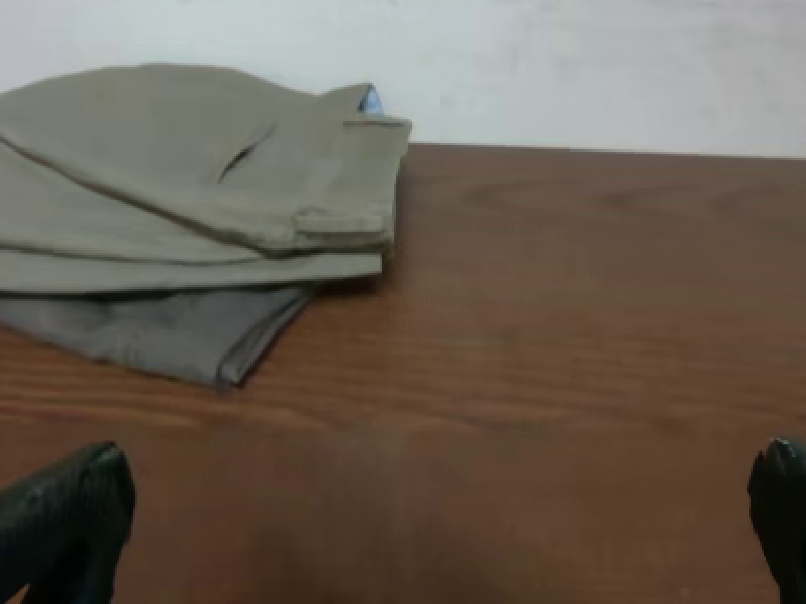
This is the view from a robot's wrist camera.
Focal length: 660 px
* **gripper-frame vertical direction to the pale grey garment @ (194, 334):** Down.
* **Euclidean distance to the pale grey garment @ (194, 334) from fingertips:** 27.3cm.
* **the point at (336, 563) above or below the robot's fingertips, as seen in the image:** Below.
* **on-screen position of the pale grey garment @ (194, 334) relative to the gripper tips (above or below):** Above.
